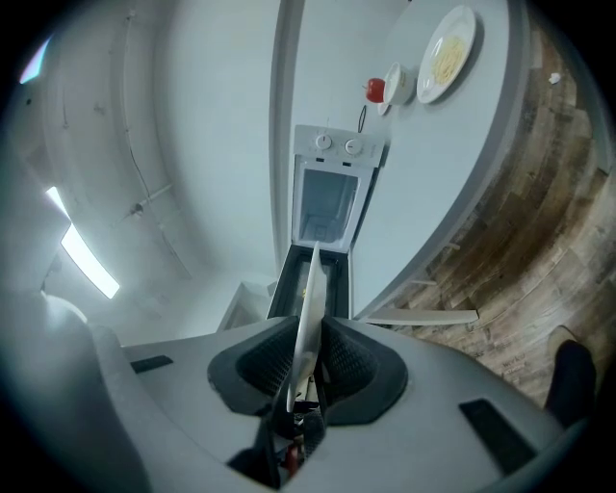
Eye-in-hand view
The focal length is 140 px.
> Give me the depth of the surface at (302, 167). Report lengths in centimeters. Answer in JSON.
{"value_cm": 41.3}
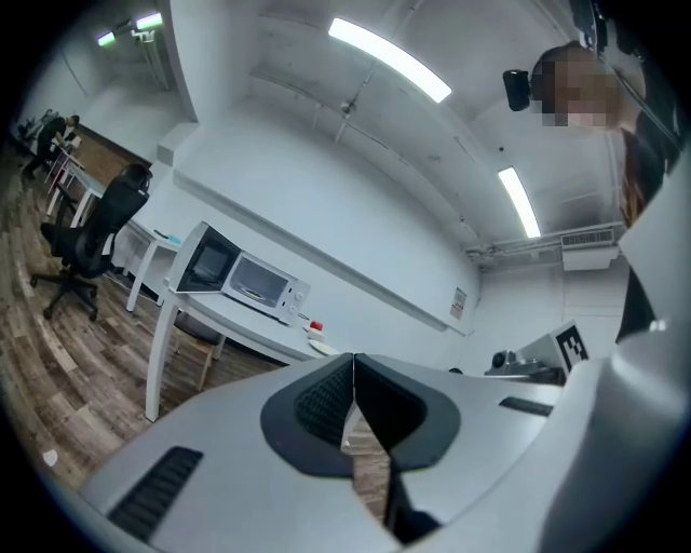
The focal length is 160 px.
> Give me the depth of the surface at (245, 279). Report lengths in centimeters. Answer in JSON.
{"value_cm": 79.3}
